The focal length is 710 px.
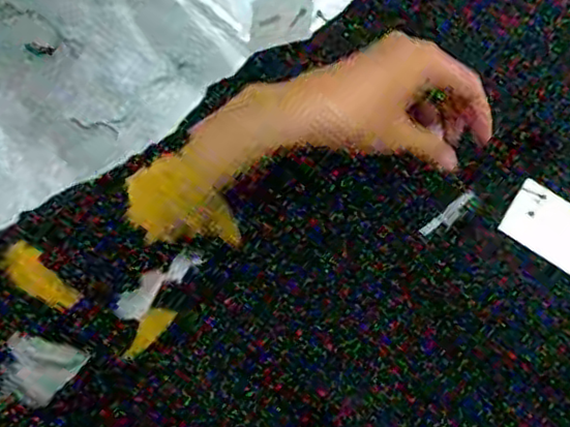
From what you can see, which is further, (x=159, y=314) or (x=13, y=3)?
(x=13, y=3)

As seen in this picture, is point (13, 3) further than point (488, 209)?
Yes

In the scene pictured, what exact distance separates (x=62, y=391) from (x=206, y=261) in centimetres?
10.5

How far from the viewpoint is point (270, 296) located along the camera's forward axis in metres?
0.429

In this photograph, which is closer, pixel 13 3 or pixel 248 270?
pixel 248 270

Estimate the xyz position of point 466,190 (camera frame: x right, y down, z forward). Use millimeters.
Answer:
(109, -14, 418)

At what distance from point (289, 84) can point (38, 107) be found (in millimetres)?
513

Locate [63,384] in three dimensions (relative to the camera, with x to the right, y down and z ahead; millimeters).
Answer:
(-120, 93, 392)

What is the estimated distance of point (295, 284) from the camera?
0.430 meters

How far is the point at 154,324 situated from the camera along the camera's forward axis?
16.03 inches

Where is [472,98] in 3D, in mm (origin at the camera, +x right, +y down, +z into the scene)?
(110, -67, 411)

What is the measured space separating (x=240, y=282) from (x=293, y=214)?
0.051m

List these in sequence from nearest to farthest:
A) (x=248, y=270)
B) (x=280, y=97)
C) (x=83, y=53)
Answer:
(x=280, y=97)
(x=248, y=270)
(x=83, y=53)

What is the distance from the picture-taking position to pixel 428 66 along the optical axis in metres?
0.402

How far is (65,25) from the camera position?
804mm

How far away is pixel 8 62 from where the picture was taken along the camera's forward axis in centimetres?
82.2

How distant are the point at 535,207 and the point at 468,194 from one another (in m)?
0.040

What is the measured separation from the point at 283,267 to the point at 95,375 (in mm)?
122

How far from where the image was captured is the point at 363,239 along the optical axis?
42.8cm

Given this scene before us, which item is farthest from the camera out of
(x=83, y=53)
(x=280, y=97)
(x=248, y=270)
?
(x=83, y=53)

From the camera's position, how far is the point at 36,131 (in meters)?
0.820

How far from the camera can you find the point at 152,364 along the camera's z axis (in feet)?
1.364

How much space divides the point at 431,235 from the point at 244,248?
0.114 metres
